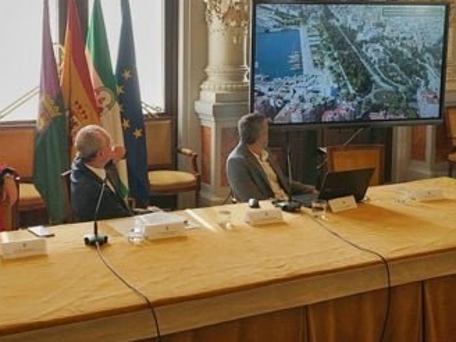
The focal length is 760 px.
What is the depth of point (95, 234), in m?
3.081
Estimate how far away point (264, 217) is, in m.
3.453
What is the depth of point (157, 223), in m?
3.219
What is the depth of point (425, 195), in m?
4.016
